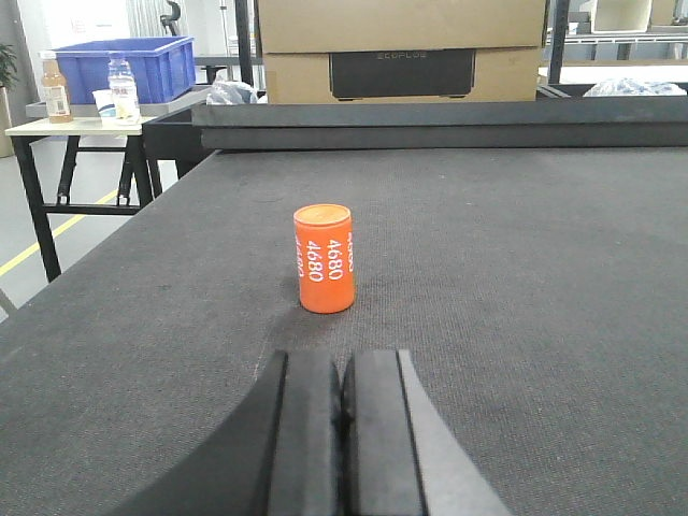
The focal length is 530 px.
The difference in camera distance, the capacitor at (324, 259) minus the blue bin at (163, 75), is -112.7 cm.
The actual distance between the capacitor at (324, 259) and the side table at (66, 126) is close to 129.7 cm.
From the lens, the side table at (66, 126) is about 144.5 cm away.
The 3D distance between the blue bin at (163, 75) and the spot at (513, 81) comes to 103.6 cm.
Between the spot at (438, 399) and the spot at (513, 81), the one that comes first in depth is the spot at (438, 399).
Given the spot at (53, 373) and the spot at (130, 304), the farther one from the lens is the spot at (130, 304).
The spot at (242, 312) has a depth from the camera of 43.8 cm.
